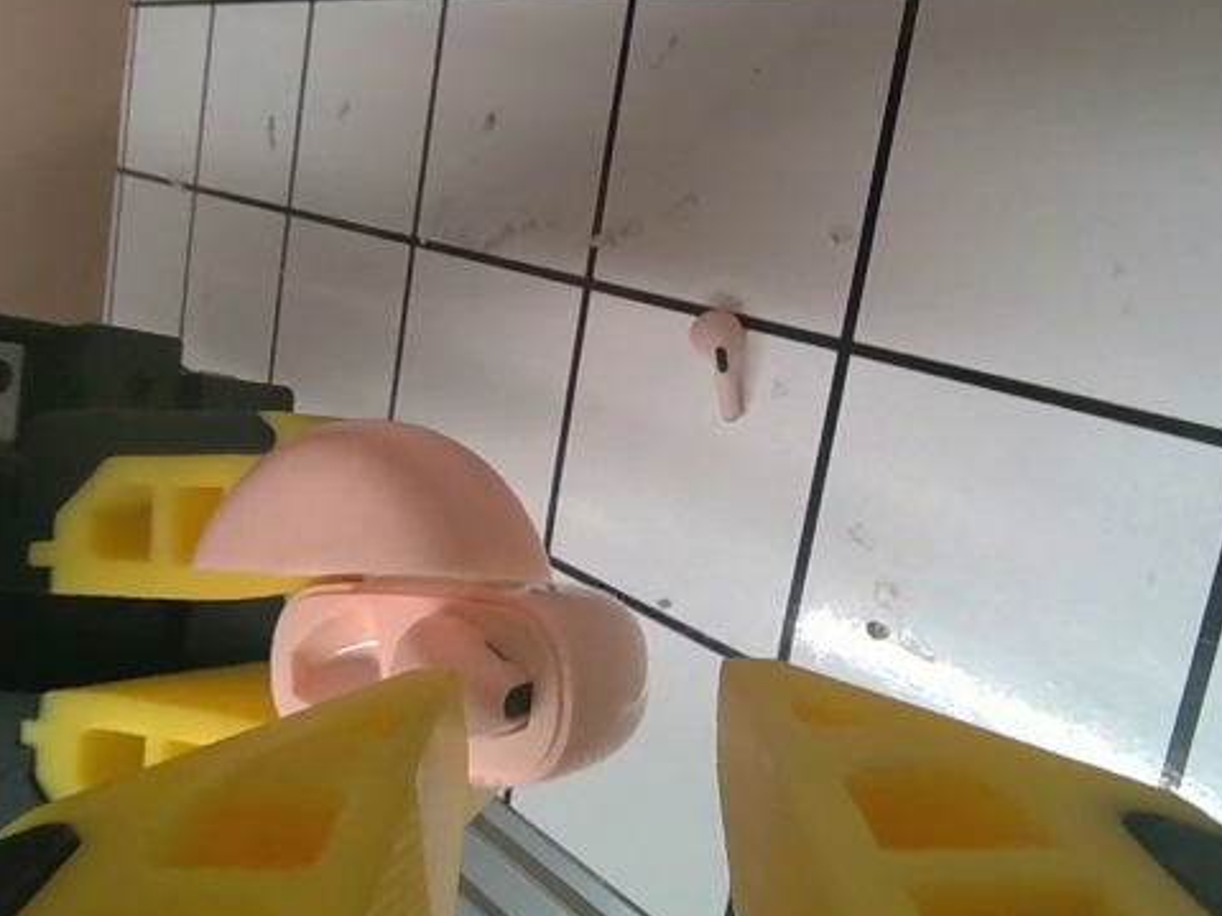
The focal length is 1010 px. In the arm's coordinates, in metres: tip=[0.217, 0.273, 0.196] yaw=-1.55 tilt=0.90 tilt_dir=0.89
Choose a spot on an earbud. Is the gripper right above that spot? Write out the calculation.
Earbud: at (715, 332)
Going straight down, the gripper lands at: (1161, 525)
Error right in the image ≈ -0.115 m
Error up in the image ≈ 0.051 m
Image right, in the arm's axes = (cos(yaw), sin(yaw)) = (cos(-1.55), sin(-1.55)) = (0.021, -1.000)
Image up, in the arm's axes = (-sin(yaw), cos(yaw)) = (1.000, 0.021)
Move = error right × image right + error up × image up = -0.115 × (0.021, -1.000) + 0.051 × (1.000, 0.021) = (0.049, 0.116) m
New position = tip + move = (0.217, 0.273) + (0.049, 0.116) = (0.266, 0.389) m
Length of the move = √(0.049² + 0.116²) = 0.126 m
Lined up (within 0.02 m)? 0.126 ≥ 0.02, so no
